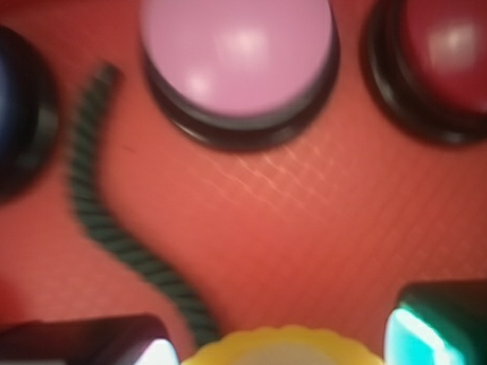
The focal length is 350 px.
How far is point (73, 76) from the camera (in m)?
0.148
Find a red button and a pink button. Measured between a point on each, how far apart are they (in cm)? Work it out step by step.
Red button: at (469, 34), depth ≈ 12.0 cm
Pink button: at (238, 34), depth ≈ 12.0 cm
Difference across the image ≈ 8.2 cm
Depth difference = 12.0 − 12.0 = 0.0 cm
Distance = √(difference across the image² + depth difference²) = √(8.2² + 0.0²) = 8.2 cm
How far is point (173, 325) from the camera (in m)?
0.154
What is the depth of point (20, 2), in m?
0.143
